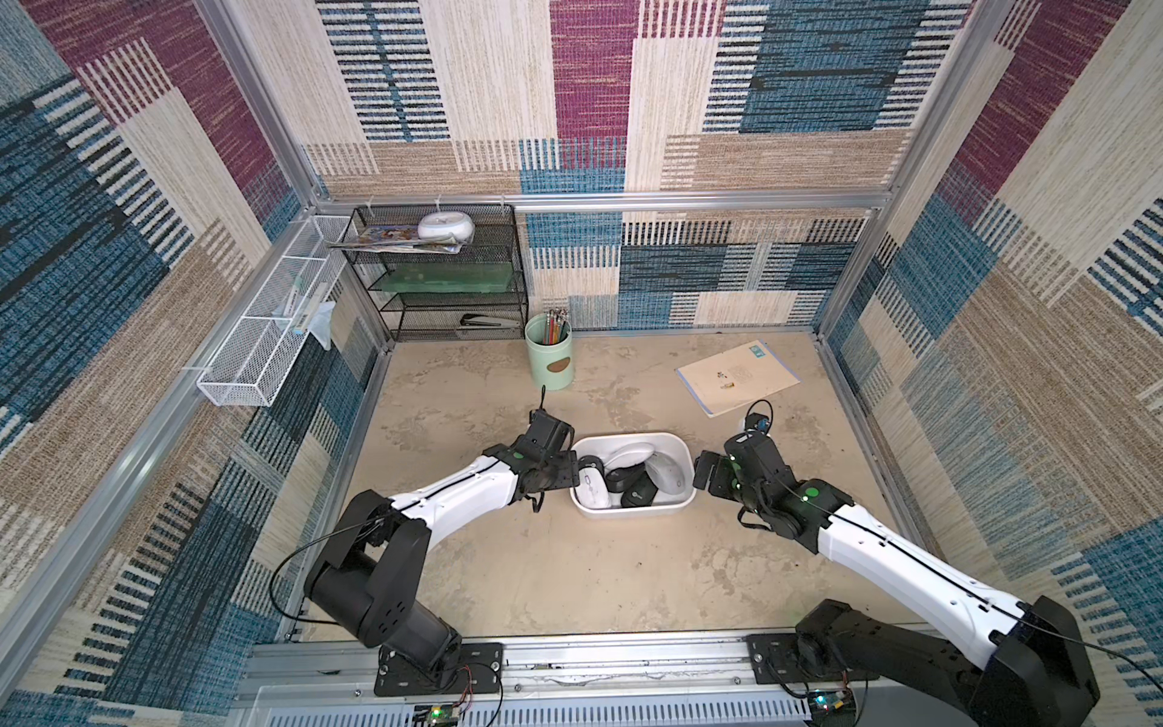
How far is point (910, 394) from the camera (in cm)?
94.8
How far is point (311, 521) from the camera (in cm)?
93.7
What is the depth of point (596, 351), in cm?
119.8
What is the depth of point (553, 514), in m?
0.914
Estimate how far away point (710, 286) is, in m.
1.166
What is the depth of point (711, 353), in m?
1.190
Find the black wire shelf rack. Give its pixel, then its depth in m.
(443, 272), 1.096 m
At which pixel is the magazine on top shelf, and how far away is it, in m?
(374, 237), 0.929 m
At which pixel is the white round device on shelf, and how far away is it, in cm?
(441, 226), 91.2 cm
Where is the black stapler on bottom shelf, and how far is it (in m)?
(469, 320), 1.117 m
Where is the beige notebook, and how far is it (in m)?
(722, 383), 1.122 m
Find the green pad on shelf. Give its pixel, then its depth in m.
(398, 278), 1.007 m
